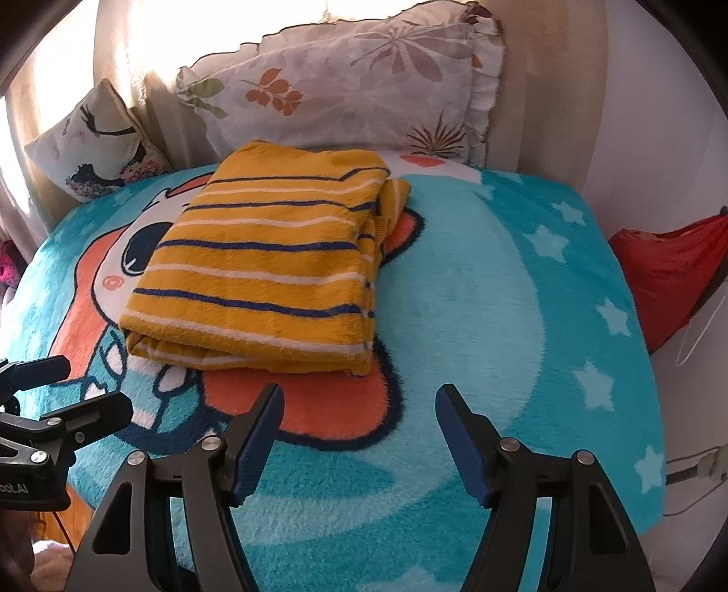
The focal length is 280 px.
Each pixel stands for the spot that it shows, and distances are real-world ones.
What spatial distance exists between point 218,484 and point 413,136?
423 millimetres

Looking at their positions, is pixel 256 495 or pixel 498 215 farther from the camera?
pixel 498 215

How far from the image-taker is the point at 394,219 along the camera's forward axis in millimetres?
244

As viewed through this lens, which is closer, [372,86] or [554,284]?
[554,284]

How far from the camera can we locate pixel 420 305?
0.213 meters

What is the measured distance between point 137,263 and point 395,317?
12.50 inches

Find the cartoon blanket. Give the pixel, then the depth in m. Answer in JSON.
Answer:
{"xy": [501, 296], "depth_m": 0.216}

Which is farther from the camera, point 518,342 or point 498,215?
point 498,215

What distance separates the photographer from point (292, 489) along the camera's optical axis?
0.469 ft

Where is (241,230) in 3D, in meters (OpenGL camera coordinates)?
(-0.087, 0.060, -0.186)

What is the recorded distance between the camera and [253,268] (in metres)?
0.174

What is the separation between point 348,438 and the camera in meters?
0.162

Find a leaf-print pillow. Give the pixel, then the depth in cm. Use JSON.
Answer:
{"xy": [364, 91], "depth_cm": 27.9}

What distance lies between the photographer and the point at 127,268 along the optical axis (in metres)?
0.260

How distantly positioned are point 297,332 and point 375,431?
7.7 cm

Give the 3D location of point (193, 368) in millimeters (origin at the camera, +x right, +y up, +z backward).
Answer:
(-125, -41, -180)

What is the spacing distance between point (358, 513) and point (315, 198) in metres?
0.217

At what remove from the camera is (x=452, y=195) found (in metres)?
0.292

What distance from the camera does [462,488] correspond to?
0.139 metres
